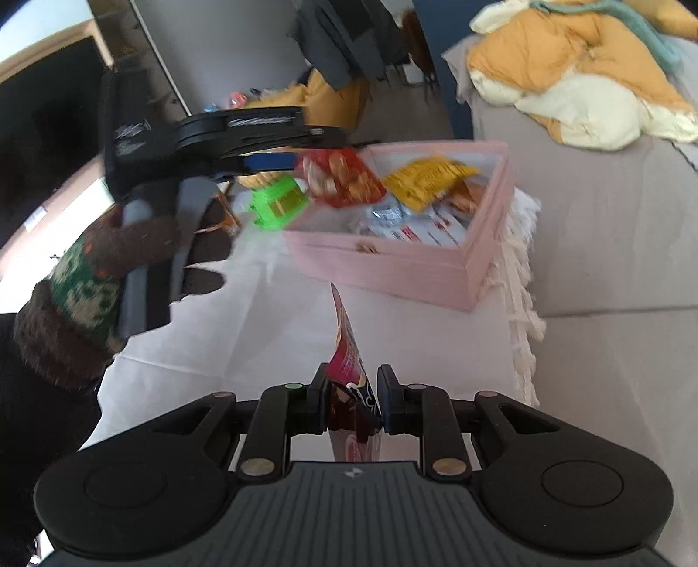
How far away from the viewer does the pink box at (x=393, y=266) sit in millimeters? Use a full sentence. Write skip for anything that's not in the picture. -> Looking through the camera, the pink box at (x=393, y=266) is about 267 millimeters away.
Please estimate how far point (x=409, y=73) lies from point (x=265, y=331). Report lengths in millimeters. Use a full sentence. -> Point (x=409, y=73) and point (x=265, y=331) sit about 3673 millimeters from each other.
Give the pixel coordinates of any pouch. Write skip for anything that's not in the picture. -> (x=349, y=375)
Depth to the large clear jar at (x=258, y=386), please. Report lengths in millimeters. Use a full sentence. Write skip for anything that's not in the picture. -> skip
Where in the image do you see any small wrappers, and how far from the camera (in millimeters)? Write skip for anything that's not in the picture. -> (x=415, y=223), 317 millimeters
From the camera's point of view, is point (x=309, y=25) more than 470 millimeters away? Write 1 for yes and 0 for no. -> 1
